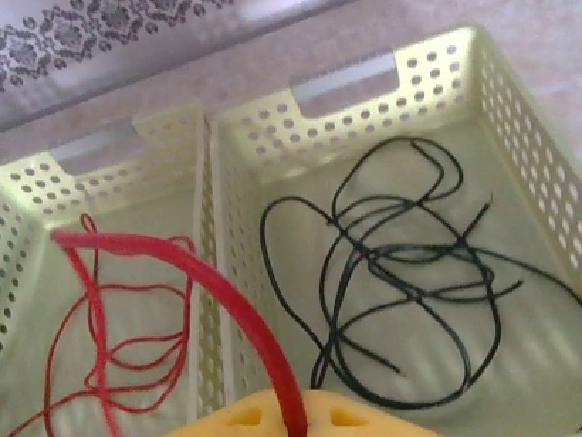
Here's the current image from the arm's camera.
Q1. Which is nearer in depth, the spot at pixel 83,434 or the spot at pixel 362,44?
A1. the spot at pixel 83,434

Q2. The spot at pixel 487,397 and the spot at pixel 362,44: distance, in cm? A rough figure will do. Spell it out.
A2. thirty-seven centimetres

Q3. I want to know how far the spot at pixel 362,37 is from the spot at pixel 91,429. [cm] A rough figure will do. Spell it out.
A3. forty-three centimetres

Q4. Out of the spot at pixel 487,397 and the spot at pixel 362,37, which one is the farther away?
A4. the spot at pixel 362,37

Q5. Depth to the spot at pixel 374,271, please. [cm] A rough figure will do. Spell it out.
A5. thirty-eight centimetres

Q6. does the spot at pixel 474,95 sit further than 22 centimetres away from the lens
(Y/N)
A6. Y

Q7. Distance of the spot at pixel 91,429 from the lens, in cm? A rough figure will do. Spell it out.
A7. thirty-nine centimetres

